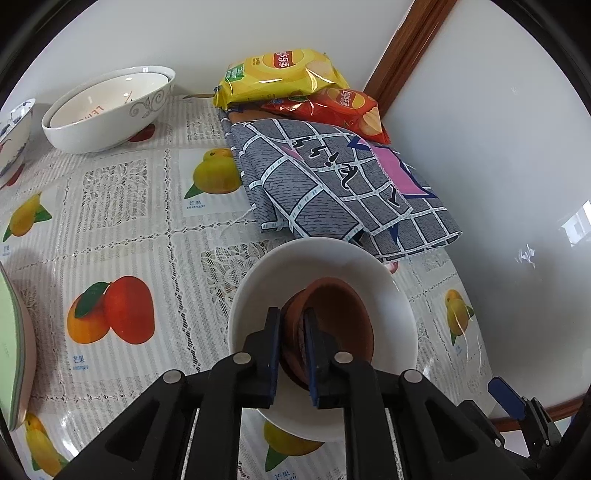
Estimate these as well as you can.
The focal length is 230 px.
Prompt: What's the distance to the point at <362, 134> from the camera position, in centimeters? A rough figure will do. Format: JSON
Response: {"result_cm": 30}

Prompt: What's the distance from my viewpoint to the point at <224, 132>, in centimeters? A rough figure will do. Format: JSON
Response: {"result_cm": 26}

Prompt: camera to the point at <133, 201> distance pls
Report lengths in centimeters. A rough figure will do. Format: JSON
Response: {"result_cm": 17}

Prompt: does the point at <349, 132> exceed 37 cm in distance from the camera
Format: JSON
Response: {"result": false}

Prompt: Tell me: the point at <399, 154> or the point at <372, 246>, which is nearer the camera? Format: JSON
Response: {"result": "point at <372, 246>"}

